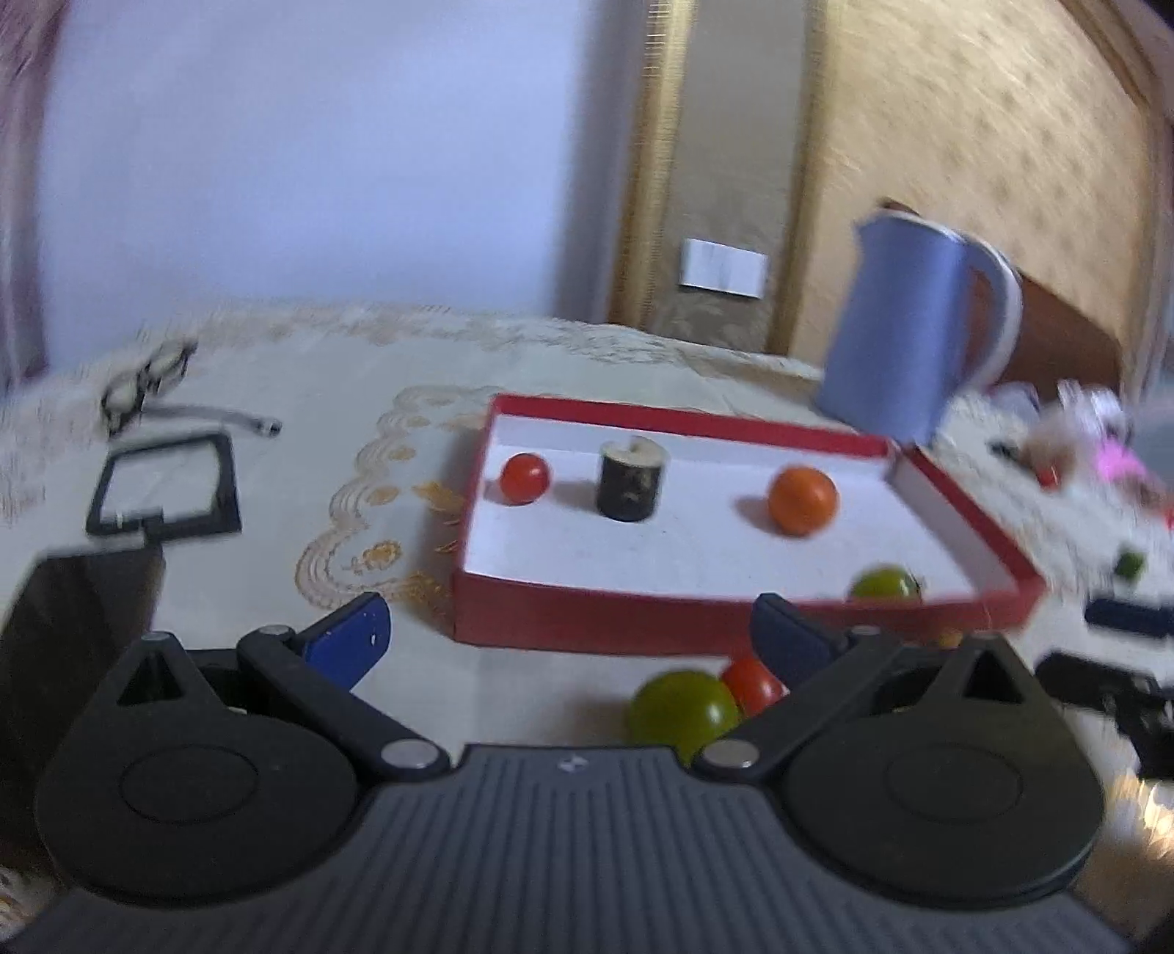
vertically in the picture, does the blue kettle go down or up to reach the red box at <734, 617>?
down
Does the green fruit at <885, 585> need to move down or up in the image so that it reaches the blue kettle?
up
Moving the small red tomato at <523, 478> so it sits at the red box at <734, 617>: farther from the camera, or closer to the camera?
closer
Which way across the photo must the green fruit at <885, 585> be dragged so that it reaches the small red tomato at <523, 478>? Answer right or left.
left
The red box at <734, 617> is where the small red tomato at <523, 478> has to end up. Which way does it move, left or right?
right
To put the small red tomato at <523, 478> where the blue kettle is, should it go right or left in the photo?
right
